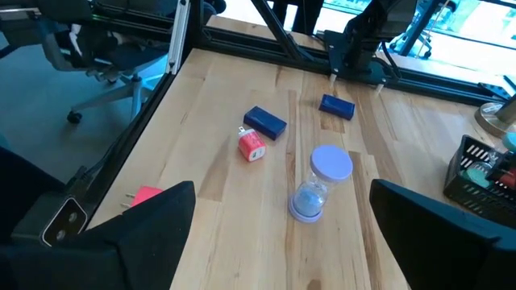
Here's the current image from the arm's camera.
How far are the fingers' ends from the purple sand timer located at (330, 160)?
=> 171 mm.
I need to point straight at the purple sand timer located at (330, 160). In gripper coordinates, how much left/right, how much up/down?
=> Right: 59 mm and down: 55 mm.
